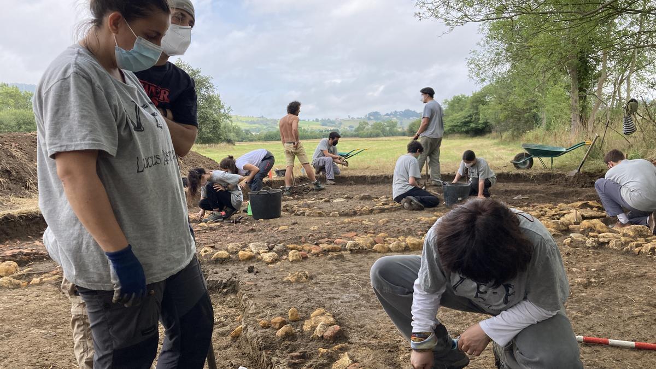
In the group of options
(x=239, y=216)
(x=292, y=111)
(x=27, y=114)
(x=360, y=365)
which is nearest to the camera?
(x=360, y=365)

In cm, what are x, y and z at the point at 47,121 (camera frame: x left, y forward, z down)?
(75, 113, -17)

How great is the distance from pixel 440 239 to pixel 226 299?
2.27 metres

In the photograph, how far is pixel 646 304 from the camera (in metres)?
2.66

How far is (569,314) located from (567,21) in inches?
211

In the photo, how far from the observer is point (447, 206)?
655 cm

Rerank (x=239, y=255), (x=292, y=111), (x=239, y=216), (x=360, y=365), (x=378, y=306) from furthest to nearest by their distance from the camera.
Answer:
(x=292, y=111) > (x=239, y=216) > (x=239, y=255) > (x=378, y=306) > (x=360, y=365)

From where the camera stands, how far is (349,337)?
2383 mm

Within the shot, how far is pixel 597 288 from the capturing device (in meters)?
2.96

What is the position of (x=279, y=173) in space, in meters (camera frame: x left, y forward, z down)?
(1.15, 10.06, -0.26)

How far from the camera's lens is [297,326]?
2523 mm

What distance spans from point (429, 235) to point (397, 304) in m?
0.49

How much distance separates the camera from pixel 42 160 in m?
1.23

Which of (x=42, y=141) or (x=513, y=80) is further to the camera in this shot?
(x=513, y=80)

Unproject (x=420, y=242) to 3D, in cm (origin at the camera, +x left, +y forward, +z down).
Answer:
(-90, 411, 57)

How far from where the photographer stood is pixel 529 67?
36.4 ft

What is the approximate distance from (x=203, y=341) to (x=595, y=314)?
229 cm

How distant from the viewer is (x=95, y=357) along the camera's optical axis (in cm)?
129

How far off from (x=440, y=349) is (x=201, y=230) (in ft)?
13.7

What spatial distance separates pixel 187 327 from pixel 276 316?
3.57ft

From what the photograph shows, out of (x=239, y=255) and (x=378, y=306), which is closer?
(x=378, y=306)

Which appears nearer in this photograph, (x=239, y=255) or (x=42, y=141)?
(x=42, y=141)

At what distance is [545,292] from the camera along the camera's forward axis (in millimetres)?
1604
